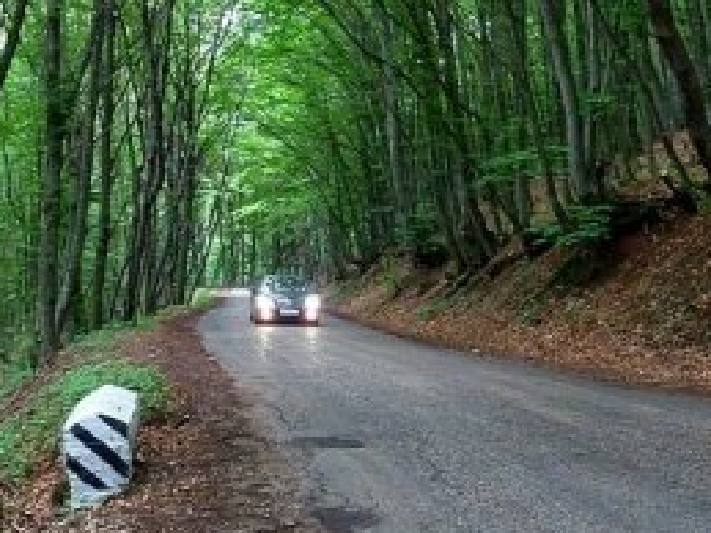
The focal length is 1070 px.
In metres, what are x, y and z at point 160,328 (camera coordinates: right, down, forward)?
(-4.56, 1.45, 25.89)

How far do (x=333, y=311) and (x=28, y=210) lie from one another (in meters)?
13.1

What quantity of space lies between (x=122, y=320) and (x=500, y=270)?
11.1 meters

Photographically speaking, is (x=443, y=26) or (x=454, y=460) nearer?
(x=454, y=460)

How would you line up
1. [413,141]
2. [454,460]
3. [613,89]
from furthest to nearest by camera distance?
[413,141] → [613,89] → [454,460]

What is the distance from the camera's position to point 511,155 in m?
19.5

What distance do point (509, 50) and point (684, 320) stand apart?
11.4 meters

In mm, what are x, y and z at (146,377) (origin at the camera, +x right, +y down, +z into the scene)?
(-2167, 1159, 11512)

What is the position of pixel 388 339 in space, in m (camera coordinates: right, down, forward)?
(0.74, 1.56, 23.15)

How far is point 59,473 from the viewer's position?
8.86m

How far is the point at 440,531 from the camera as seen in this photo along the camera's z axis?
6.21 metres

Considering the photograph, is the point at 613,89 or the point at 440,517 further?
the point at 613,89

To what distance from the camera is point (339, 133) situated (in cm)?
4179

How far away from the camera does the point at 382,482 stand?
299 inches

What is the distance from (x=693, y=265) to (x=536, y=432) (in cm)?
791

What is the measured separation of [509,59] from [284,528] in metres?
19.6

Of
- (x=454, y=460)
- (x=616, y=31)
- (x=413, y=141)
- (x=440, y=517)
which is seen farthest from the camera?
(x=413, y=141)

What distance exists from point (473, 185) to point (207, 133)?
1814 centimetres

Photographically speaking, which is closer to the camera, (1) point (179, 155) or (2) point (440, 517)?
(2) point (440, 517)

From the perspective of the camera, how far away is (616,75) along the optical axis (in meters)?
20.1

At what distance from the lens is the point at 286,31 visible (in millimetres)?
28925

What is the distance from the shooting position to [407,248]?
115 feet

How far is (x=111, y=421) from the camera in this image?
24.9ft
